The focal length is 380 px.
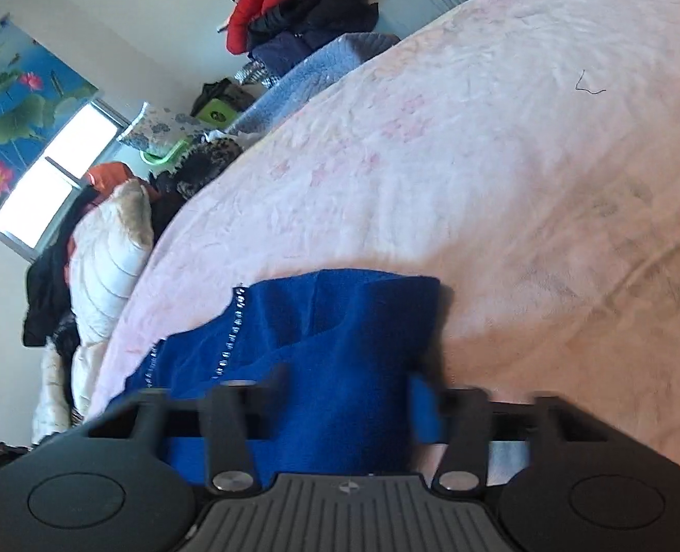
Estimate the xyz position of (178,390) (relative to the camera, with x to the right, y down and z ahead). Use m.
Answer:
(-0.137, 0.096, 0.294)

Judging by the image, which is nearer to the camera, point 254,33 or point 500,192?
point 500,192

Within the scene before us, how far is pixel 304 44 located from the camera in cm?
125.0

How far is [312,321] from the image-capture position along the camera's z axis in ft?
0.71

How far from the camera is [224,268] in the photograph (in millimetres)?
372

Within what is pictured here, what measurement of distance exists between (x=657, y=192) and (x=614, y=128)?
0.05m

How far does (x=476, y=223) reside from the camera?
6.92 inches

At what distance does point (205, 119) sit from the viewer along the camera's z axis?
217.3 cm

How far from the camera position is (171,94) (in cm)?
237.4

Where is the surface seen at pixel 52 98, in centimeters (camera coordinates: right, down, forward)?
(-181.8, -111.7, 171.3)

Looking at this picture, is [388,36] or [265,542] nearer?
[265,542]

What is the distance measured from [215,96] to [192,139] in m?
0.49

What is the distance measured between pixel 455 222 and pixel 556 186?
0.06 meters

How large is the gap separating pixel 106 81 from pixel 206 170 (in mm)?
2211

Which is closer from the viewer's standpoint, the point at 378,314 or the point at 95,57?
the point at 378,314

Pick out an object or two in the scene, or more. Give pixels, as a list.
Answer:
- lotus-print blind (7, 114)

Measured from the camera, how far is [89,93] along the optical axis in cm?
191.3

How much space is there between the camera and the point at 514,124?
0.19 meters
